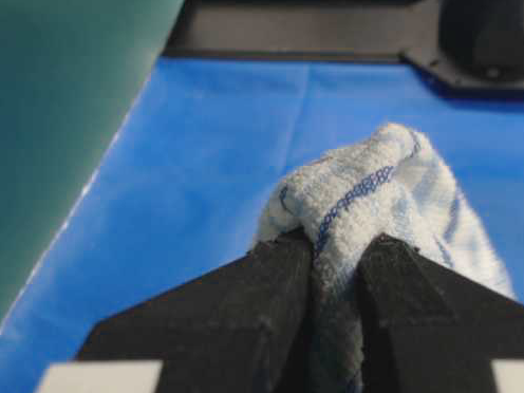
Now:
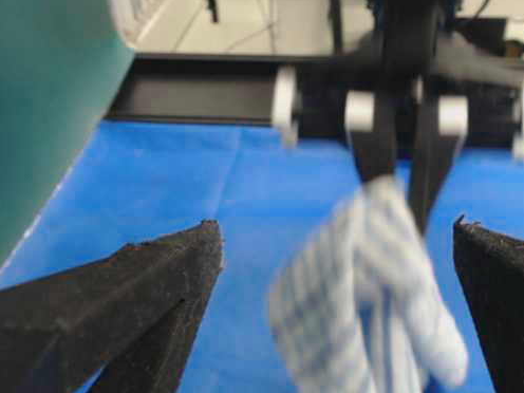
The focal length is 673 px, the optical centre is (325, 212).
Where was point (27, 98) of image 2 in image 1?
[78, 41]
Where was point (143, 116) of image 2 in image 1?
[203, 52]
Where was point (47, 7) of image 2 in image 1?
out of view
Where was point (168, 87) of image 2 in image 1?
[229, 16]
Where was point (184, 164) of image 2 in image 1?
[248, 107]
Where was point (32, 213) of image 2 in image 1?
[89, 168]
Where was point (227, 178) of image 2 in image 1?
[295, 123]
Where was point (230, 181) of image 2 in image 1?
[299, 127]
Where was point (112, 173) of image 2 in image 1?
[172, 120]
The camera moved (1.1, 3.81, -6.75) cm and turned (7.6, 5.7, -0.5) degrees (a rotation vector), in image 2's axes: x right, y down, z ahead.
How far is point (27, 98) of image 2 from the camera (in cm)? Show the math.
In image 1: (78, 41)
Lens distortion: small
With the camera's turn undone = (78, 41) rotated by (-7.6, -5.7, 0.5) degrees = (7, 126)
Shift in y = 126 − 98 = 28 px
Pixels from centre = 126 − 212 = -86 px
Depth = (focal length × move down − pixels from centre × move ahead) ÷ shift = (673 × 3.81 − (-86) × (-6.75)) ÷ 28 = (2564.13 − 580.5) ÷ 28 = 1983.63 ÷ 28 = 70.8 cm
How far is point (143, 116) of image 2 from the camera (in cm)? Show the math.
In image 1: (203, 52)
Lens distortion: small
With the camera's turn undone = (203, 52) rotated by (-7.6, -5.7, 0.5) degrees = (137, 140)
Shift in y = 140 − 116 = 24 px
Pixels from centre = 140 − 212 = -72 px
Depth = (focal length × move down − pixels from centre × move ahead) ÷ shift = (673 × 3.81 − (-72) × (-6.75)) ÷ 24 = (2564.13 − 486) ÷ 24 = 2078.13 ÷ 24 = 86.6 cm
